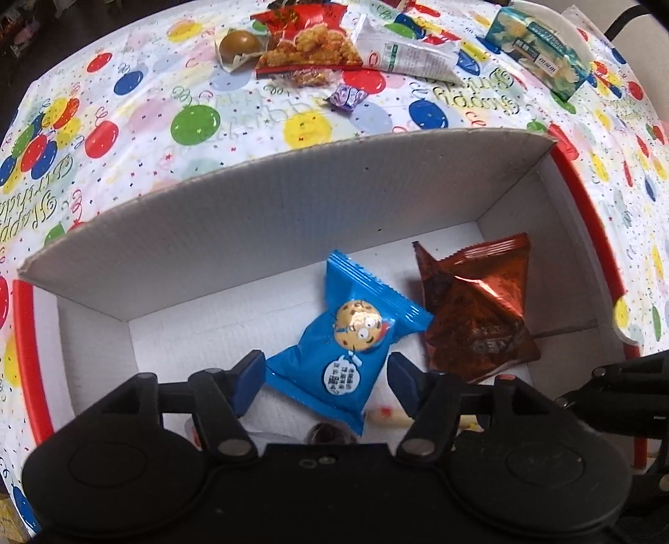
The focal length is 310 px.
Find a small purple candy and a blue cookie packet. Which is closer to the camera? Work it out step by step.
Small purple candy: pixel (347, 97), depth ≈ 23.6 cm
Blue cookie packet: pixel (330, 370), depth ≈ 15.5 cm
Depths: 15.5 < 23.6
Closer to the camera: blue cookie packet
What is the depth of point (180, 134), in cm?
22.3
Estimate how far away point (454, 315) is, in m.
0.170
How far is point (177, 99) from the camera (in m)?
0.233
